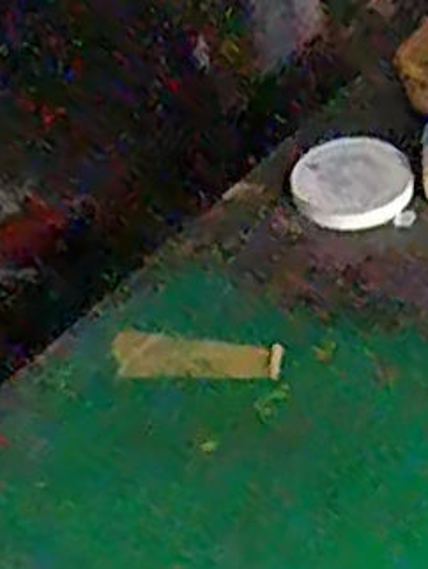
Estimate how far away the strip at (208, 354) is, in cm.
71.7
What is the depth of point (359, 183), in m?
0.83
